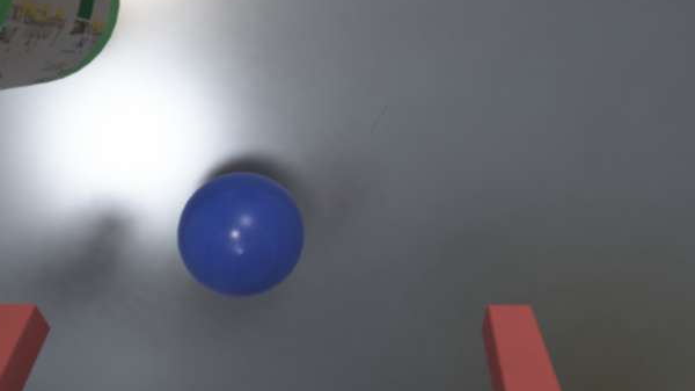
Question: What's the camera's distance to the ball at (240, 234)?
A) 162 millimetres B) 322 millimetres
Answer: A) 162 millimetres

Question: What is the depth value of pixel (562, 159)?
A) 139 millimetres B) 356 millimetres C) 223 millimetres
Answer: C) 223 millimetres

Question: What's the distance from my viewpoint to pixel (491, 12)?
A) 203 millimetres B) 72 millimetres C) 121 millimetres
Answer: A) 203 millimetres

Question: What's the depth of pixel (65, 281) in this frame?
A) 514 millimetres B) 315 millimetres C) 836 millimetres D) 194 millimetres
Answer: D) 194 millimetres

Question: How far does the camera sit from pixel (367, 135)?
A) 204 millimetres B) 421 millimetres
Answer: A) 204 millimetres

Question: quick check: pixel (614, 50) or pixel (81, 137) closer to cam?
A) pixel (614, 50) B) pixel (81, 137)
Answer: B) pixel (81, 137)

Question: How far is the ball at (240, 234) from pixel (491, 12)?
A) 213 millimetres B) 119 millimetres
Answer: B) 119 millimetres

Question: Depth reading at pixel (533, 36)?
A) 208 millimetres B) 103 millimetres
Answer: A) 208 millimetres

